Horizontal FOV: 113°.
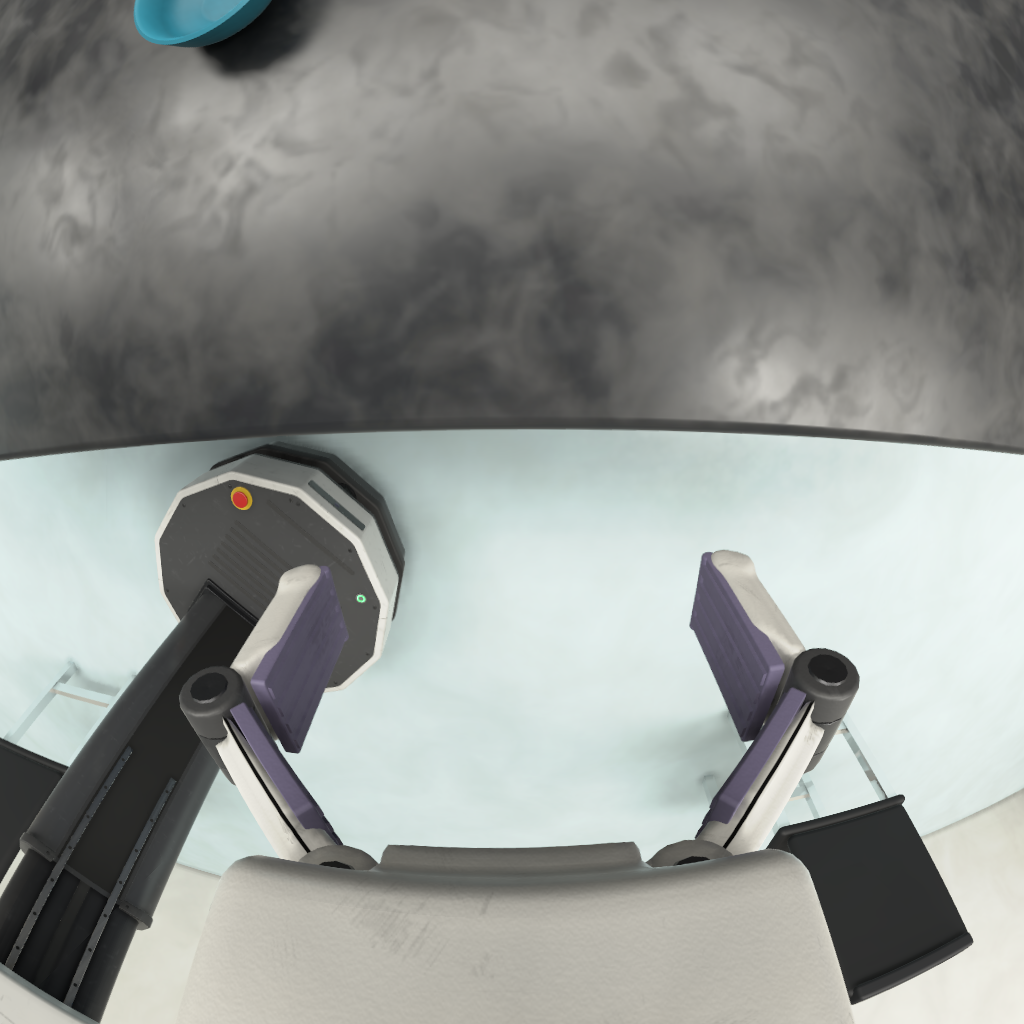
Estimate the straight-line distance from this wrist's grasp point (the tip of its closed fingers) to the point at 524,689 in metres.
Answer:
1.364

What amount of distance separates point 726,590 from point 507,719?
148.1 centimetres

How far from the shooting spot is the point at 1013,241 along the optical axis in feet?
0.647

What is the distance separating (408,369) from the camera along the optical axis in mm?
250

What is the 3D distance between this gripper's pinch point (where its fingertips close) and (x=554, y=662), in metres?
1.298

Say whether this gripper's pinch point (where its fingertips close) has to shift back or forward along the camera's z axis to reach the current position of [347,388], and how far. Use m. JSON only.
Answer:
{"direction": "forward", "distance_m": 0.119}

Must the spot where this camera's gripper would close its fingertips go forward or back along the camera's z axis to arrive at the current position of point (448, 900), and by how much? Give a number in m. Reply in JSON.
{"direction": "back", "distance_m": 0.091}

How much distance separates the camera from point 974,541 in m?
1.220

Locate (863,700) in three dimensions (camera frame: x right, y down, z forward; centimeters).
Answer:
(127.2, 68.2, 148.6)

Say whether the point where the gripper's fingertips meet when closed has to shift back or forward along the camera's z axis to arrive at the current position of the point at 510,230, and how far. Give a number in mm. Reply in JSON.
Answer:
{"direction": "forward", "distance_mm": 87}

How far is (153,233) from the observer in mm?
212

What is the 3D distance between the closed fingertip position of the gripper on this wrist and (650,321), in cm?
17.1

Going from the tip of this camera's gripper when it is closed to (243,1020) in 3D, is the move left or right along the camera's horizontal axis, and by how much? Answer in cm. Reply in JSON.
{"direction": "left", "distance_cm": 2.7}

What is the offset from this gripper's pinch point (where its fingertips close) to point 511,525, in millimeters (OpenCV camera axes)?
(-2, 9, 1062)

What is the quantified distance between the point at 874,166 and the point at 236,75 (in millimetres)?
352

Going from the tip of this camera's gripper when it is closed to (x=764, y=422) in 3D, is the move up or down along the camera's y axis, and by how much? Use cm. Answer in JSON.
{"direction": "up", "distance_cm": 7.2}

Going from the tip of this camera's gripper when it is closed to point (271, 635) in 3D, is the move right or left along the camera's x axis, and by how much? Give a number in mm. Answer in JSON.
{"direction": "left", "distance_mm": 54}

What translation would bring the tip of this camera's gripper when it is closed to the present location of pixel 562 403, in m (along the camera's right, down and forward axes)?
(0.024, -0.077, 0.123)

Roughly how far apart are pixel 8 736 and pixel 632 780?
2228 millimetres

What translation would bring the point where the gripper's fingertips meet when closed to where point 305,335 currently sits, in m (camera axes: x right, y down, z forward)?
(-0.107, -0.113, 0.107)
